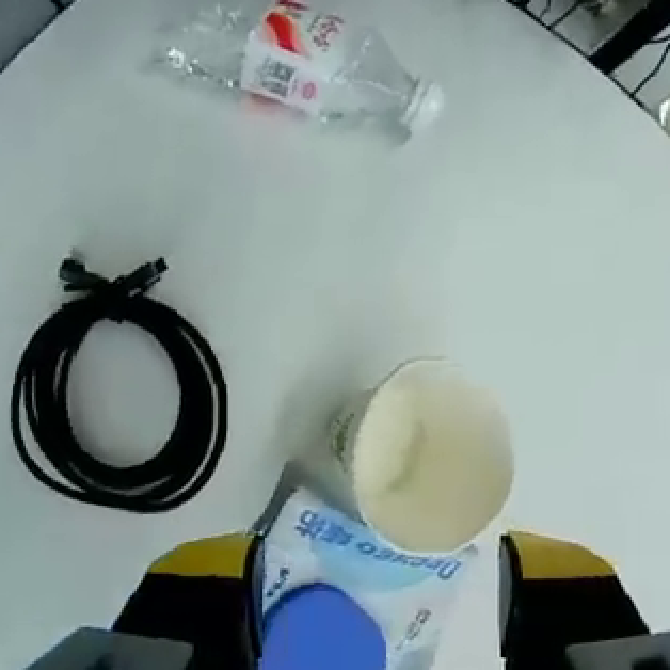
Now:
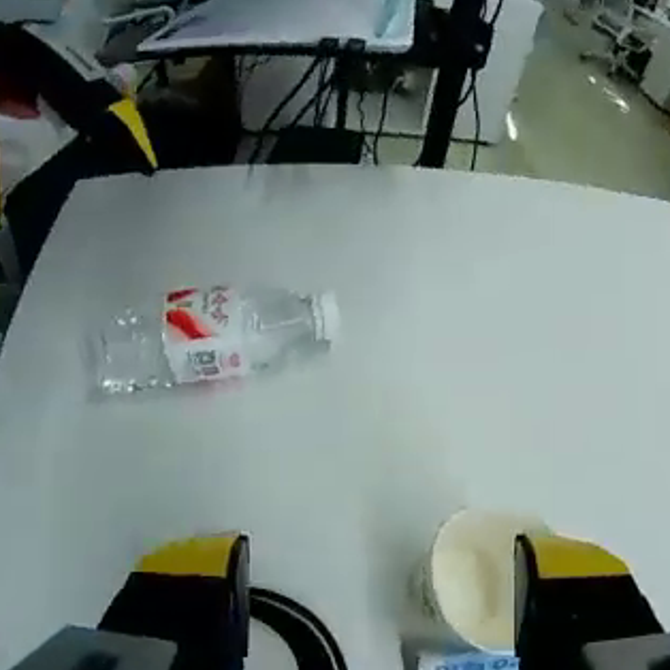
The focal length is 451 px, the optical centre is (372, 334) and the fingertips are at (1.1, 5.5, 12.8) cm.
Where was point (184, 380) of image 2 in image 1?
[247, 87]
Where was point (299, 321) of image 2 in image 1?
[395, 94]
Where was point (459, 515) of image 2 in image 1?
[423, 365]
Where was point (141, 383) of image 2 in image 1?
[204, 67]
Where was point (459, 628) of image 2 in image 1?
[359, 490]
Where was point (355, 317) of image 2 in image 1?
[444, 129]
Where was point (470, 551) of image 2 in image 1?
[412, 419]
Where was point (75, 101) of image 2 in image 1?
out of view
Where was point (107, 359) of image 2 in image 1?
[185, 32]
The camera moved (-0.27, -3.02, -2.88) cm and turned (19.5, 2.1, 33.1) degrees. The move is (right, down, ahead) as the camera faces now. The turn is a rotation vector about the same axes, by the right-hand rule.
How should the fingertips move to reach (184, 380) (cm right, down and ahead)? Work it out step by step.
Match in image 1: (247, 87)
Lens distortion: too large to triangulate
Depth ≈ 27.5 cm
Right of the camera ≈ -12.2 cm
Down from the camera ≈ 3.0 cm
Offset = (right, down, depth) - fingertips = (-12.2, 3.0, 27.5) - (1.1, 5.5, 12.8) = (-13.3, -2.5, 14.7) cm
Between the fingers? no
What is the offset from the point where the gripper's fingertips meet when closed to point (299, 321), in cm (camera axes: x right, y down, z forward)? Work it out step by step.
Match in image 1: (395, 94)
Lens distortion: too large to triangulate
Depth ≈ 28.8 cm
Right of the camera = (x - centre x) · depth / focal length = (299 - 372) · 28.8 / 451 = -4.7 cm
Down from the camera = (y - centre y) · depth / focal length = (321 - 334) · 28.8 / 451 = -0.8 cm
Offset = (right, down, depth) - fingertips = (-4.7, -0.8, 28.8) - (1.1, 5.5, 12.8) = (-5.8, -6.3, 16.0) cm
Between the fingers? no
